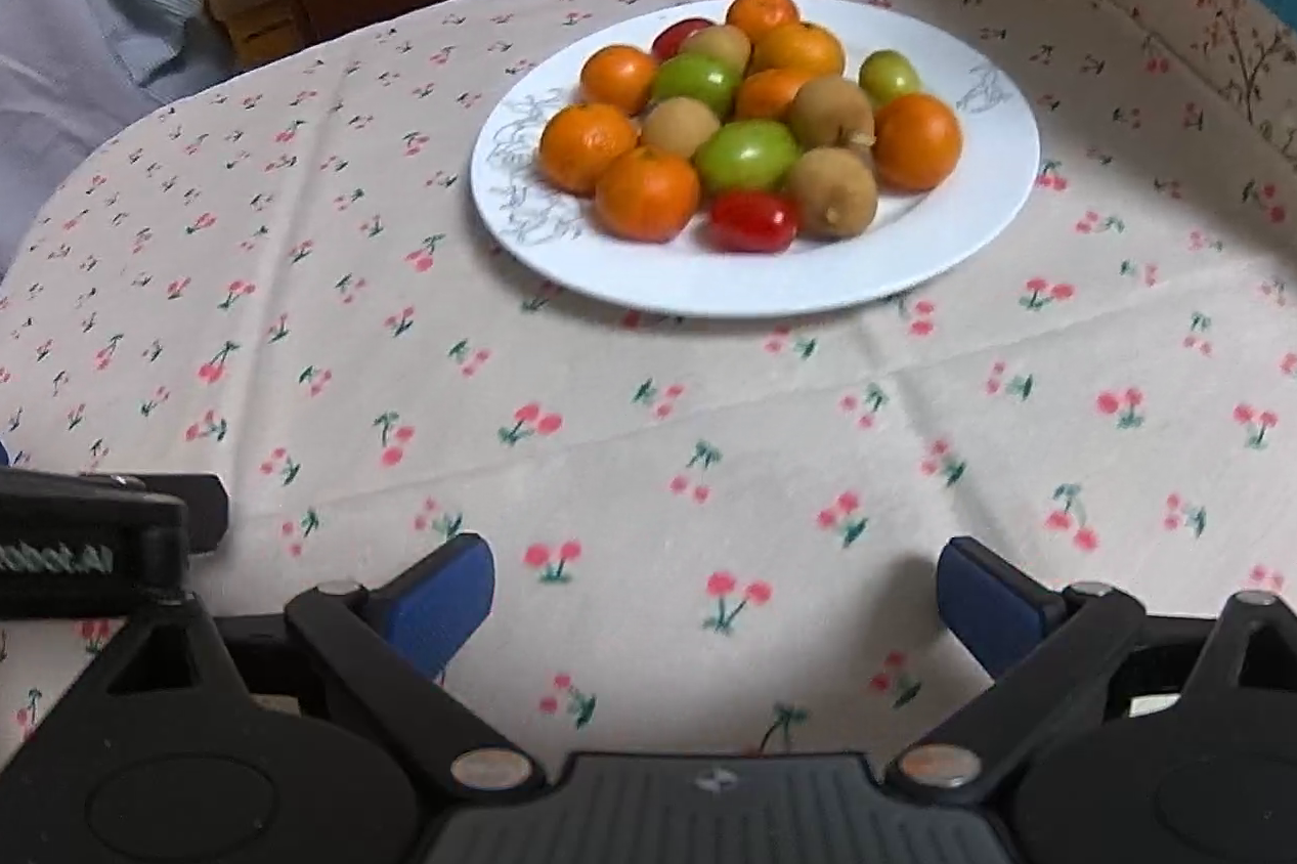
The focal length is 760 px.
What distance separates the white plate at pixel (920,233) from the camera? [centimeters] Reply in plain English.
The camera is separated from the white plate at pixel (920,233) by 21.8 cm.
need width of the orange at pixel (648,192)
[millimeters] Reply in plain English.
In reality, the orange at pixel (648,192) is 31 mm wide.
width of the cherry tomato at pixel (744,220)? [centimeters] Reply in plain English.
To grasp the cherry tomato at pixel (744,220), the gripper must open about 1.9 cm.
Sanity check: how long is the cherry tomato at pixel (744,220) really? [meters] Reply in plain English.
From one end to the other, the cherry tomato at pixel (744,220) is roughly 0.026 m.
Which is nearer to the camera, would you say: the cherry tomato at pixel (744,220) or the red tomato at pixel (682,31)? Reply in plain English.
Comparing the cherry tomato at pixel (744,220) with the red tomato at pixel (682,31), the nearer to the camera is the cherry tomato.
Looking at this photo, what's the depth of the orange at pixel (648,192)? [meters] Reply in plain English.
The range from the camera to the orange at pixel (648,192) is 0.220 m.
